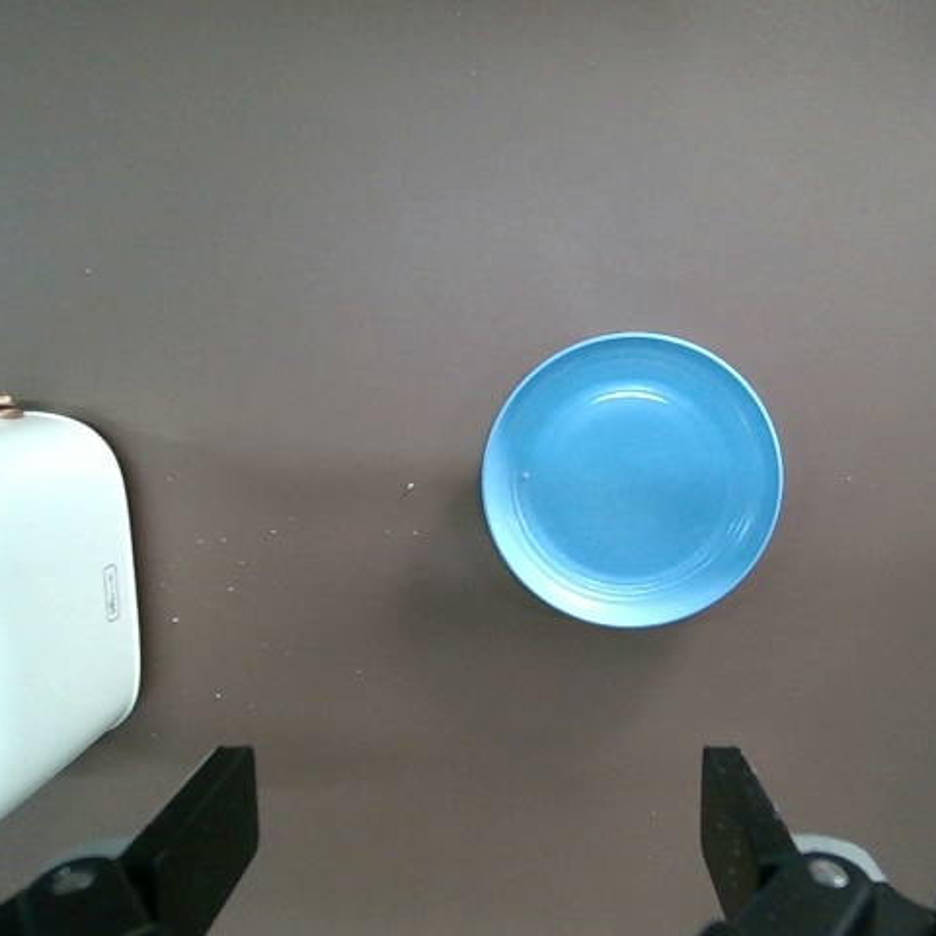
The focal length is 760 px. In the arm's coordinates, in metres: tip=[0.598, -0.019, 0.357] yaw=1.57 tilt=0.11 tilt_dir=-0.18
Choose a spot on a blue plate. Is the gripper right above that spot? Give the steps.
Blue plate: at (632, 457)
Spot straight below the gripper: (523, 467)
Error right in the picture: about 0.074 m
Error up in the picture: about 0.005 m
Picture right, in the arm's axes = (cos(yaw), sin(yaw)) = (cos(1.57), sin(1.57)) = (0.001, 1.000)
Picture up, in the arm's axes = (-sin(yaw), cos(yaw)) = (-1.000, 0.001)
Move = error right * picture right + error up * picture up = 0.074 * (0.001, 1.000) + 0.005 * (-1.000, 0.001) = (-0.005, 0.074) m
Goal = tip + move = (0.598, -0.019) + (-0.005, 0.074) = (0.593, 0.055) m
Distance to move = sqrt((-0.005)^2 + 0.074^2) = 0.074 m
Lined up (within 0.02 m)? 0.074 >= 0.02, so no
